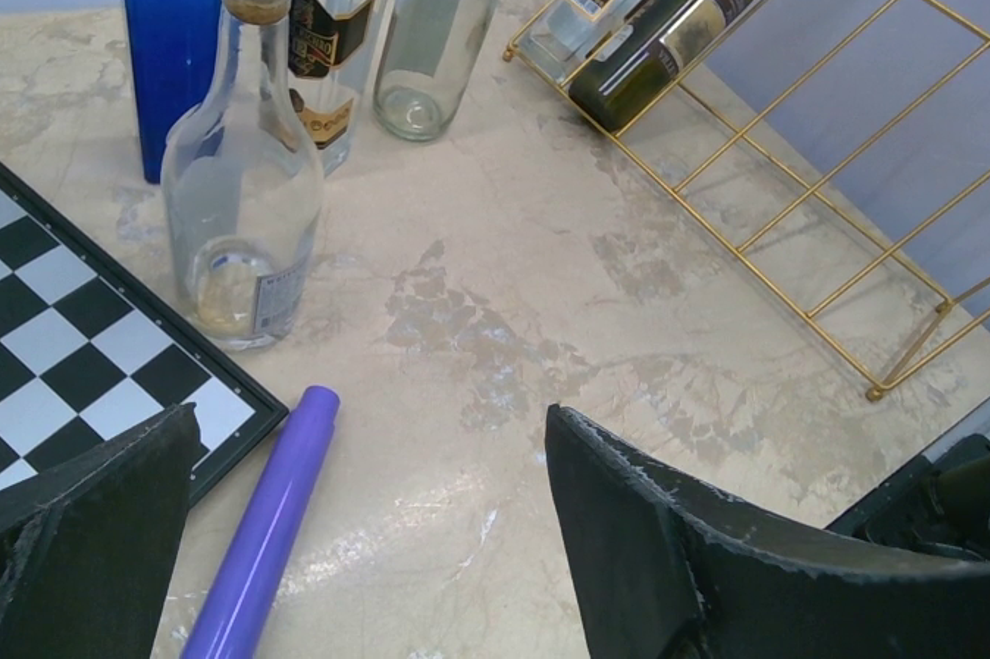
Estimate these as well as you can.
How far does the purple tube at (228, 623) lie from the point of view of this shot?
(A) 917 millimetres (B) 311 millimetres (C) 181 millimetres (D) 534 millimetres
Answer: (B)
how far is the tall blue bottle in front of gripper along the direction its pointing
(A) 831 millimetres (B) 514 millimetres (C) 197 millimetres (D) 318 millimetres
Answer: (D)
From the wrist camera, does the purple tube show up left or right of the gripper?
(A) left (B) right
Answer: (A)
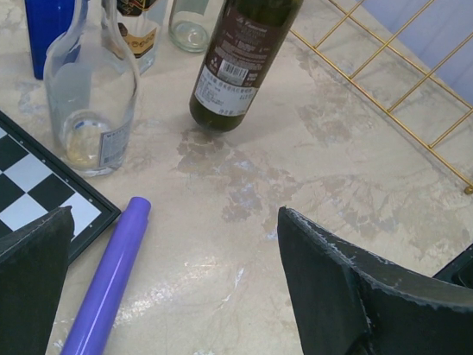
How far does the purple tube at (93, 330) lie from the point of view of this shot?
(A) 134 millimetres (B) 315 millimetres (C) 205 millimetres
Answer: (B)
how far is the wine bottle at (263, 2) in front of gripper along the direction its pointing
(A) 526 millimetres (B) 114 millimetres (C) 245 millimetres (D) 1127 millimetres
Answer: (C)
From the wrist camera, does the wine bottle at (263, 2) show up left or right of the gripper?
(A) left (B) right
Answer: (B)
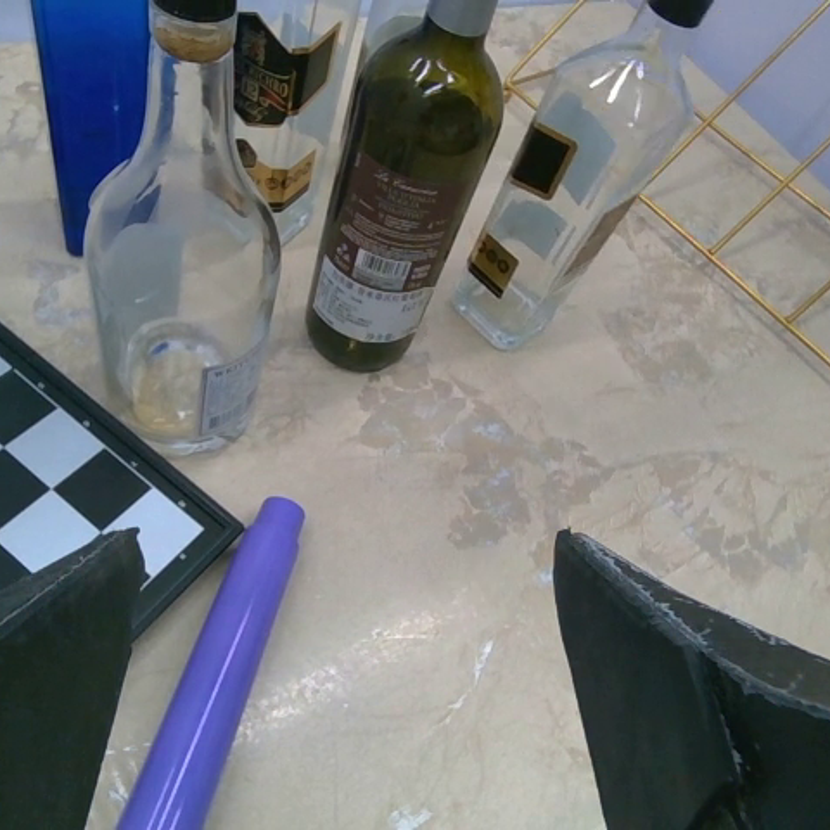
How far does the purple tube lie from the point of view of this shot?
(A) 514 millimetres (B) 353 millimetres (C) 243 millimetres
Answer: (B)
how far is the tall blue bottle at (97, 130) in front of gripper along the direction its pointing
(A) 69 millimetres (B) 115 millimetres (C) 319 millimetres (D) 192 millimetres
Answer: (C)
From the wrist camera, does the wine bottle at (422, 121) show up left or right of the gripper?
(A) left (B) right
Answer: (B)
